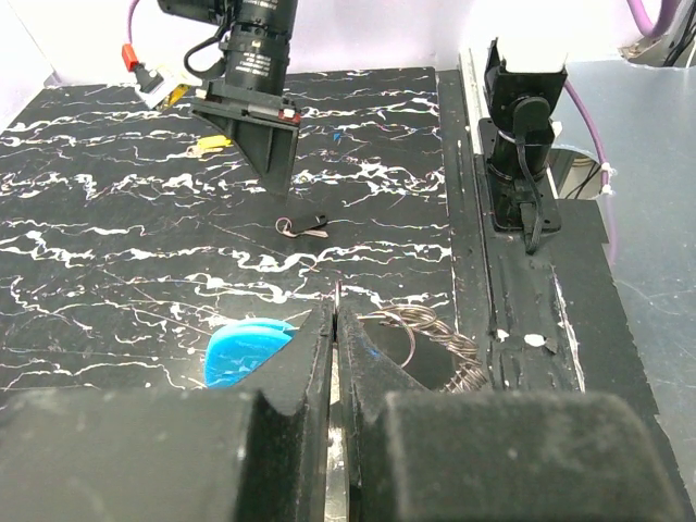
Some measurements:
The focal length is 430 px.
1. If I'm looking through this camera, how far away is pixel (57, 309)?
A. 9.3 in B. 18.2 in C. 35.9 in D. 70.6 in
B
2. Estimate how far pixel (191, 487) lies from pixel (66, 348) in the physical scene.
A. 19.2 in B. 12.4 in
A
3. How much greater is the camera distance to pixel (629, 302) than to pixel (191, 487)?
A. 56.0 in B. 28.6 in C. 14.6 in D. 7.5 in
C
4. Please tell me the depth of pixel (238, 189) as seen from the camera.
A. 8.2 in B. 13.3 in C. 21.7 in D. 35.4 in
C
